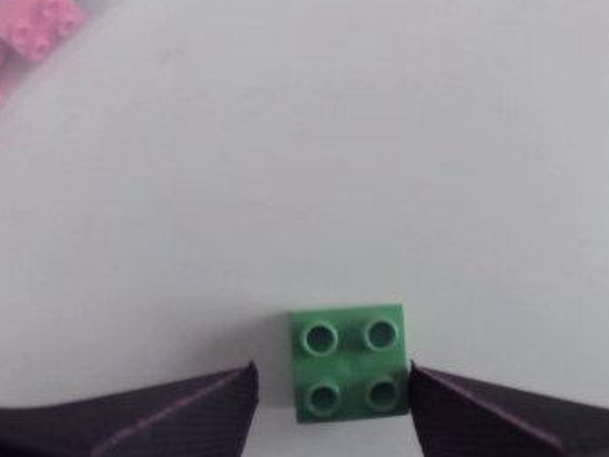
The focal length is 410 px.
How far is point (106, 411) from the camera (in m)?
0.055
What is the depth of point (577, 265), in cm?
13.1
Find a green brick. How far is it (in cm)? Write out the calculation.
Location: (349, 360)
Opposite edges: (292, 368), (407, 360)
Span in the image = √((407 − 292)² + (368 − 360)²) = 115 px
Actual span ≈ 2.9 cm
Depth = focal length × actual span / span in the image = 410 × 2.9 / 115 = 10.3 cm
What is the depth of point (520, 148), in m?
0.133
